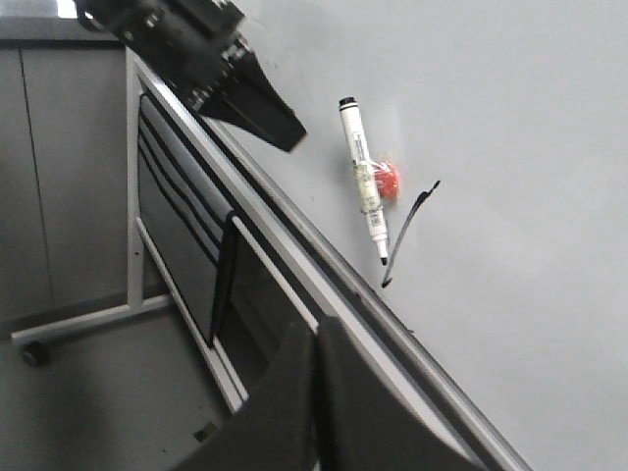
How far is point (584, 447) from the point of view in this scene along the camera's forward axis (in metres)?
0.283

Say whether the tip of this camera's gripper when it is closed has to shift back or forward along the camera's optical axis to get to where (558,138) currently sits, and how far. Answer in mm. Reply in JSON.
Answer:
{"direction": "forward", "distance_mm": 144}

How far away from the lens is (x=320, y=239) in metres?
0.471

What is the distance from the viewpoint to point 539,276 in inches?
11.26

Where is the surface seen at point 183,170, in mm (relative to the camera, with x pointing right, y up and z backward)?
(-210, 86, -753)

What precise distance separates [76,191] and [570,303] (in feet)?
3.231

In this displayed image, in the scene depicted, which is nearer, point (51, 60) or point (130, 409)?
point (51, 60)

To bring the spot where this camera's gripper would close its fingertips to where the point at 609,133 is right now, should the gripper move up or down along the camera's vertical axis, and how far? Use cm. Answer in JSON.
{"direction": "up", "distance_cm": 7.7}

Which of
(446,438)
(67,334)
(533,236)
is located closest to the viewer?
(533,236)

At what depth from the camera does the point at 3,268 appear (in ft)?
3.393

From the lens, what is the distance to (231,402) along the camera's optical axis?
755 millimetres

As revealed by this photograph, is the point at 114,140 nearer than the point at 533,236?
No

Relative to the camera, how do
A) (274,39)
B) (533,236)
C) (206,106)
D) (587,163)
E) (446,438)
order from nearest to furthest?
(587,163) < (533,236) < (206,106) < (446,438) < (274,39)

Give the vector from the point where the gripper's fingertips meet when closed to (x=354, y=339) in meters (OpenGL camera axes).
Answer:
(0.034, -0.075, -0.333)

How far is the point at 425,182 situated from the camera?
1.138 ft

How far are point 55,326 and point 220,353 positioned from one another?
24.98 inches

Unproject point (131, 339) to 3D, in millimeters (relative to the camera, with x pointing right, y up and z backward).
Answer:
(-490, -300, -1274)

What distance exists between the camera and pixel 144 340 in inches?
50.33

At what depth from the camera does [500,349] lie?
320 millimetres

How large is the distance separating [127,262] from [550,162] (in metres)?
1.109

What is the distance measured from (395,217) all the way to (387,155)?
0.049 m

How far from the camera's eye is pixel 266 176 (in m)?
0.543

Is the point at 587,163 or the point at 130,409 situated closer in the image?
the point at 587,163

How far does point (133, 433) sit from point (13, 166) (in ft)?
2.029

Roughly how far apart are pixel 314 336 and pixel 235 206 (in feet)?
1.816

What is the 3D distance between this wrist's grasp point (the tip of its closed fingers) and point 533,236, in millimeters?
211

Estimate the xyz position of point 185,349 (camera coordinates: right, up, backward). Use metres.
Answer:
(-0.349, -0.329, -1.276)
